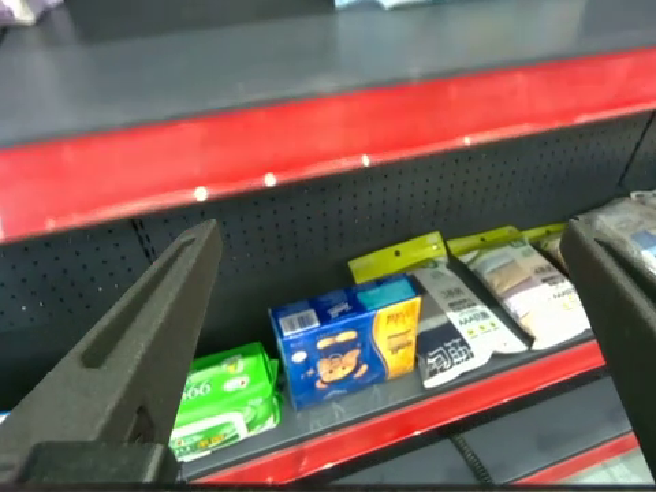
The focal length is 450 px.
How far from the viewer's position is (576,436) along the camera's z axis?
2.884 feet

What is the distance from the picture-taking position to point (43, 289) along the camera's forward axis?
0.59m

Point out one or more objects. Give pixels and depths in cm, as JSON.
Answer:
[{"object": "blue box", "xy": [339, 340], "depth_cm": 48.3}, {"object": "green pack", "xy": [226, 397], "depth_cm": 46.8}]

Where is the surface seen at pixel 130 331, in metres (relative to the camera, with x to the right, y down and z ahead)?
(-0.039, 0.017, 0.092)

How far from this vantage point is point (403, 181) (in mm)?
652

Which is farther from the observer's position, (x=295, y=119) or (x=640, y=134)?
(x=640, y=134)

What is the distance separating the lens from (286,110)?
23.8cm

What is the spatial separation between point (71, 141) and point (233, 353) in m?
0.33

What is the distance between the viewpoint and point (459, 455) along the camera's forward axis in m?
0.87

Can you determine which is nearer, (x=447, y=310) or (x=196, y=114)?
(x=196, y=114)

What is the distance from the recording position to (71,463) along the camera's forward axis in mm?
65

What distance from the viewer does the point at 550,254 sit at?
708mm

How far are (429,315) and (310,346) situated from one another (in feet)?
0.65

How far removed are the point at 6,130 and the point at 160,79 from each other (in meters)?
0.08

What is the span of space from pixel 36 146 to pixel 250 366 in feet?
1.07

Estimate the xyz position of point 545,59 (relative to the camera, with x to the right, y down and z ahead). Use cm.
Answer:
(13.6, -11.6, 26.6)

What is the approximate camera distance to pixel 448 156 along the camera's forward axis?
0.65m

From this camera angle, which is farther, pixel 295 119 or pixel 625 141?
pixel 625 141
